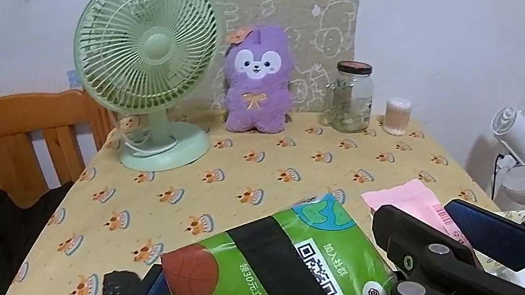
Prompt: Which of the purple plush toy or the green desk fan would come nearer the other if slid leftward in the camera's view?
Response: the purple plush toy

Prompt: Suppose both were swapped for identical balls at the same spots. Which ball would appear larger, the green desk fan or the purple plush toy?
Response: the green desk fan

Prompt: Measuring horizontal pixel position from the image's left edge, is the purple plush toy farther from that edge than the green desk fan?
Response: yes

